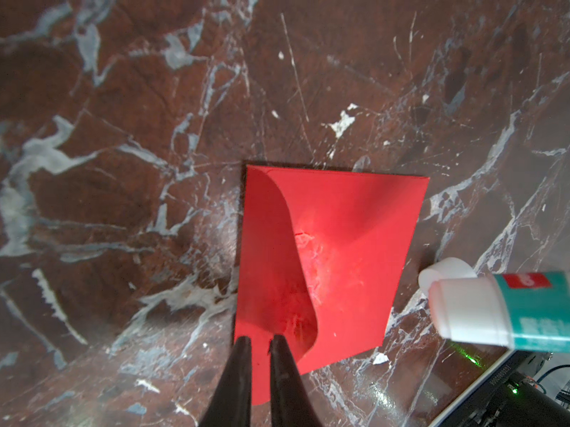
So how far away from us is the point at [523, 219] in this picture, in inches? Tell me briefly.
=> Around 8.9 inches.
how far away is the point at [51, 348] from the point at [358, 162]
In inches, please. Answer in a sentence.
=> It comes to 5.6 inches.
what depth is the point at [160, 117] at
In inches, please. Answer in a sentence.
=> That's 2.9 inches.
Tell me the distance from the viewpoint to the point at [306, 242]. In inches, please. Answer in a sentence.
=> The depth is 4.4 inches.
Tell me how far into the scene the point at [100, 294] sits, measured from the camera. In inches, please. Tell me briefly.
=> Approximately 3.1 inches.
Depth of the point at [51, 348] from the viewer, in inches? Tell me briefly.
=> Estimated at 3.0 inches.
As seen in the photo, which lies farther from the camera: the point at [186, 248] or the point at [358, 162]? Answer in a sentence.
=> The point at [358, 162] is further.
